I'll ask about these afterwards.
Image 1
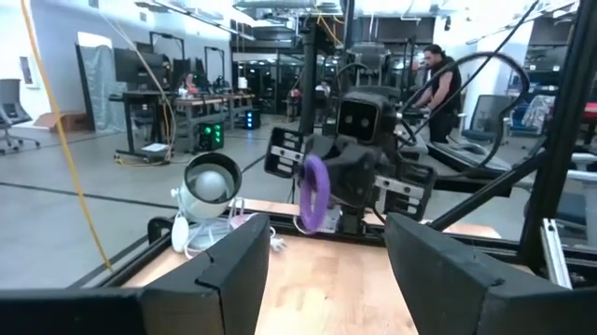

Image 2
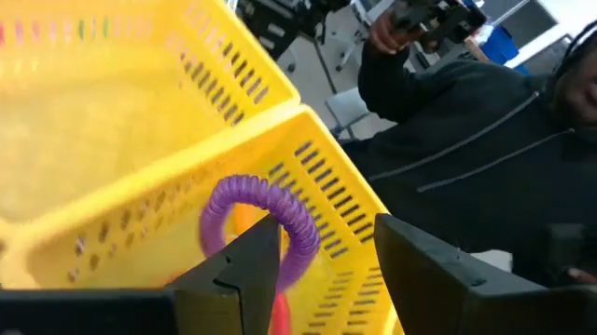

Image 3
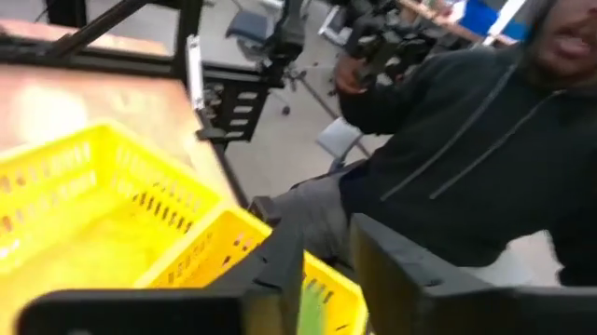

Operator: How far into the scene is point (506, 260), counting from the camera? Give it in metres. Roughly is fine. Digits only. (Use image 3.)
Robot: 0.7
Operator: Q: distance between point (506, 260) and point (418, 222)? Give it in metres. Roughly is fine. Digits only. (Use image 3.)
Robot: 0.3
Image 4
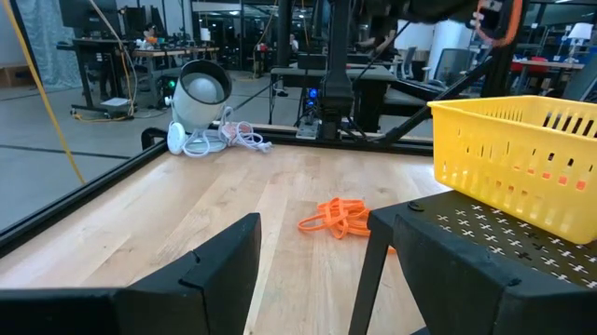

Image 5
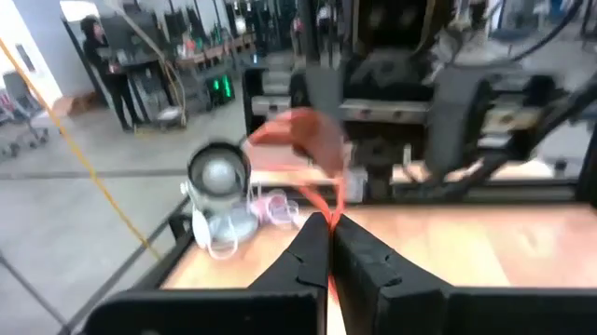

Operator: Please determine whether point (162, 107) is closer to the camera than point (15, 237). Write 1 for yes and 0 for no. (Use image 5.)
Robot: 0
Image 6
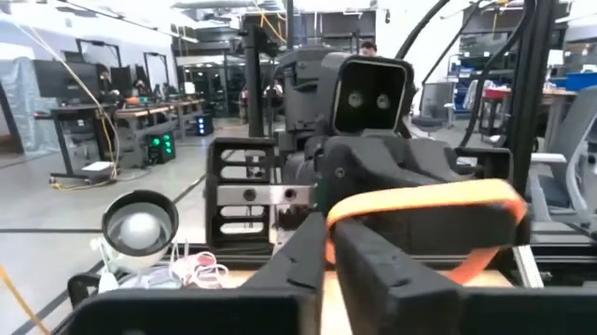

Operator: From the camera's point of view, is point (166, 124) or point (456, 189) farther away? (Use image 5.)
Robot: point (166, 124)
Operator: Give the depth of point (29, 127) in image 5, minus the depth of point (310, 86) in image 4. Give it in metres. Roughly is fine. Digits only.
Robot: 3.4
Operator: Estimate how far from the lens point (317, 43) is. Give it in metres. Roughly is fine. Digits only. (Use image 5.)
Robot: 1.0
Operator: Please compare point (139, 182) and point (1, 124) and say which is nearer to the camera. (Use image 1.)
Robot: point (139, 182)
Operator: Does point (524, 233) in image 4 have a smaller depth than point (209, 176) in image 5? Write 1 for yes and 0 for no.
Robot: 1
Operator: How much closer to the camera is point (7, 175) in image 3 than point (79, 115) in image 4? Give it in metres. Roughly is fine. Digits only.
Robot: 3.9
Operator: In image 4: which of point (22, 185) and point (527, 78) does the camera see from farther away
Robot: point (527, 78)
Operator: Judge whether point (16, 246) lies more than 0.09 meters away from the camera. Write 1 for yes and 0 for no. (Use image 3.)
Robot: 1
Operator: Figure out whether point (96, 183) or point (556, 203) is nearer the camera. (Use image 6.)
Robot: point (556, 203)
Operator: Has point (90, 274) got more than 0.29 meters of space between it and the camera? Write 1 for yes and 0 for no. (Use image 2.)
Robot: 0
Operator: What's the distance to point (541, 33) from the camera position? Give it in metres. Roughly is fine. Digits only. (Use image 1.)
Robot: 4.8
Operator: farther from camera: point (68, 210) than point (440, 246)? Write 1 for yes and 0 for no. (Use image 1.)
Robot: 1
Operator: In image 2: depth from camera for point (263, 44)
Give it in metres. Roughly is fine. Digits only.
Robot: 0.8
